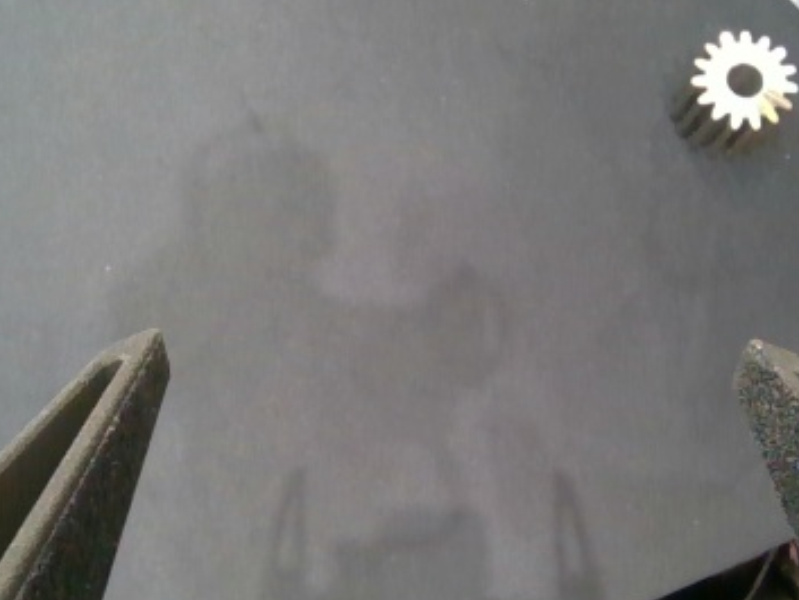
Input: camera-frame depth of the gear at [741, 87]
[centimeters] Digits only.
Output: 30
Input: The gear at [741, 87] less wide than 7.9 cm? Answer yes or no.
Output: yes
